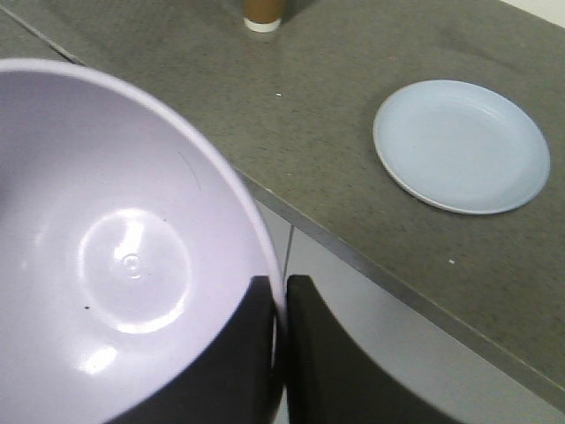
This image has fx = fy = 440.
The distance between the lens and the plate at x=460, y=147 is 58.9 cm.
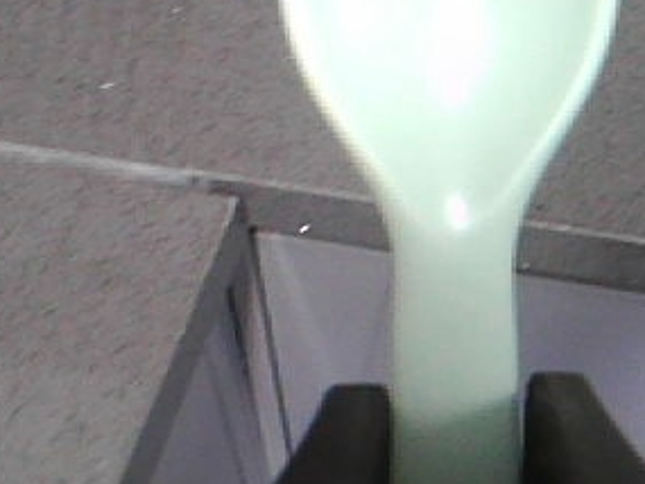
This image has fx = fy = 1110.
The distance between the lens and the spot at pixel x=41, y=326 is 55.8 cm.
